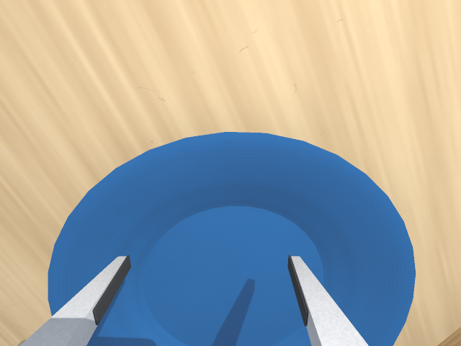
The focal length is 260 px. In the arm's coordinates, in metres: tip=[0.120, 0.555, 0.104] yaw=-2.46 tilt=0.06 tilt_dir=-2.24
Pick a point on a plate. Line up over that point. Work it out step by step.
Plate: at (235, 244)
Where the gripper would land: (210, 231)
Error right in the image ≈ 0.011 m
Error up in the image ≈ -0.007 m
Image right, in the arm's axes = (cos(yaw), sin(yaw)) = (cos(-2.46), sin(-2.46)) = (-0.777, -0.630)
Image up, in the arm's axes = (-sin(yaw), cos(yaw)) = (0.630, -0.777)
Move = error right * image right + error up * image up = 0.011 * (-0.777, -0.630) + (-0.007) * (0.630, -0.777) = (-0.013, -0.001) m
New position = tip + move = (0.120, 0.555) + (-0.013, -0.001) = (0.107, 0.554) m
Distance to move = sqrt((-0.013)^2 + (-0.001)^2) = 0.013 m
Lined up already (within 0.02 m)? 0.013 < 0.02, so yes
